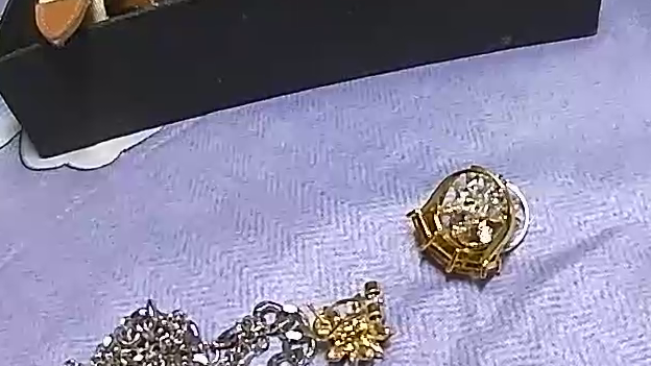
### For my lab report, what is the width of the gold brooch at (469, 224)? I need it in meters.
0.026 m

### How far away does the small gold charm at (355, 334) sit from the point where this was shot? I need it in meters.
0.139 m

